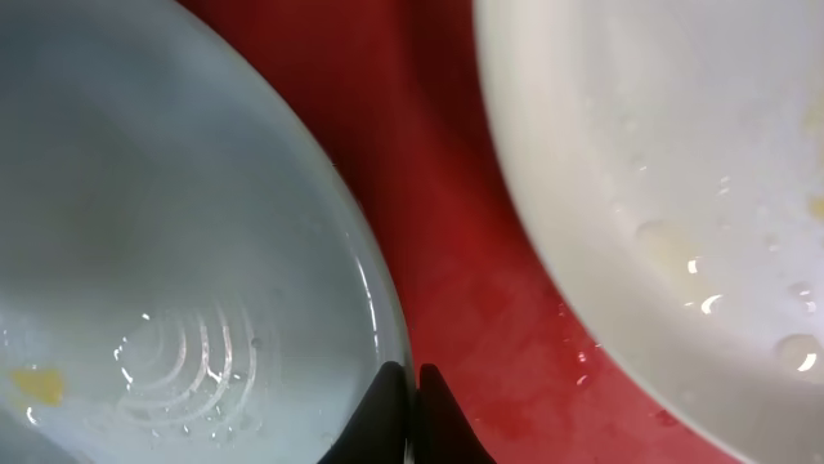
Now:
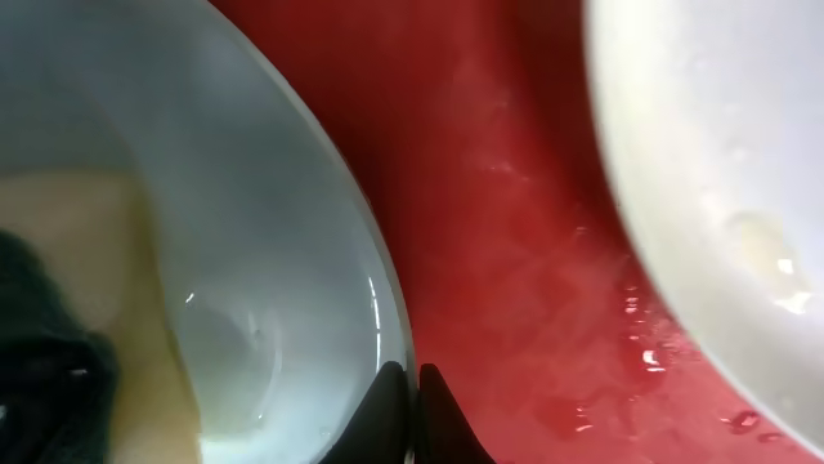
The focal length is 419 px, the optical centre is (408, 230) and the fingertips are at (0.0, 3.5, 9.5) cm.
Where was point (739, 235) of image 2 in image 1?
[648, 242]
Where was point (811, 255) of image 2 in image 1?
[713, 258]
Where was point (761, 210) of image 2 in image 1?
[665, 219]
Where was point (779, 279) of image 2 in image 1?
[686, 279]
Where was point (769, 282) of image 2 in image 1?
[677, 284]
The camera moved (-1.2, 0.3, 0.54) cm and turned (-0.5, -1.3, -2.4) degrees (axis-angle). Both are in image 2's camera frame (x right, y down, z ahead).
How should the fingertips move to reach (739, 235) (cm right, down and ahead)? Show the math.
Match in image 1: (648, 242)
Lens distortion: small
With the camera's turn undone = (648, 242) rotated by (0.5, 1.3, 2.4) degrees = (660, 249)
Parallax in x = 660 - 739 = -79 px
Pixels from centre = 660 - 408 = 252 px
Depth = (focal length * move right - pixels from centre * move ahead) / parallax = (419 * (-1.2) - 252 * 0.54) / (-79) = (-502.8 - 136.08) / (-79) = -638.88 / (-79) = 8.1 cm
Right of the camera = (x - centre x) * depth / focal length = (739 - 408) * 8.1 / 419 = 6.4 cm
Down from the camera = (y - centre y) * depth / focal length = (235 - 230) * 8.1 / 419 = 0.1 cm
From the fingertips = (right, down, depth) - fingertips = (6.4, 0.1, 8.1) - (0.0, 3.5, 9.5) = (6.4, -3.4, -1.4) cm
Between the fingers? no
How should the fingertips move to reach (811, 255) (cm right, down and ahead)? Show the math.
Match in image 1: (713, 258)
Lens distortion: small
With the camera's turn undone = (713, 258) rotated by (0.5, 1.3, 2.4) degrees = (726, 268)
Parallax in x = 726 - 811 = -85 px
Pixels from centre = 726 - 408 = 318 px
Depth = (focal length * move right - pixels from centre * move ahead) / parallax = (419 * (-1.2) - 318 * 0.54) / (-85) = (-502.8 - 171.72) / (-85) = -674.52 / (-85) = 7.9 cm
Right of the camera = (x - centre x) * depth / focal length = (811 - 408) * 7.9 / 419 = 7.6 cm
Down from the camera = (y - centre y) * depth / focal length = (255 - 230) * 7.9 / 419 = 0.5 cm
From the fingertips = (right, down, depth) - fingertips = (7.6, 0.5, 7.9) - (0.0, 3.5, 9.5) = (7.6, -3.0, -1.6) cm
Between the fingers? no
